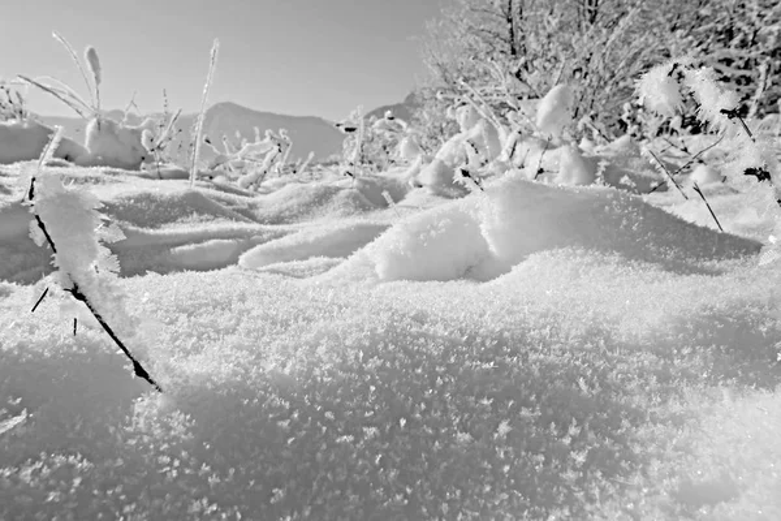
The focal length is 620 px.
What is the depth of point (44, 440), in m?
0.34
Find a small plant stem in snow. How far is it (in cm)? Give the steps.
Position in the image: (74, 285)
Endpoints: (38, 160), (158, 390)
Span in pixels = √((158 - 38)² + (390 - 160)²) = 259 px
Actual span ≈ 15.0 cm
Depth = focal length · actual span / span in pixels = 620 · 15.0 / 259 = 35.9 cm
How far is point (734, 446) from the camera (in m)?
0.42
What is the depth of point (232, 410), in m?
0.39
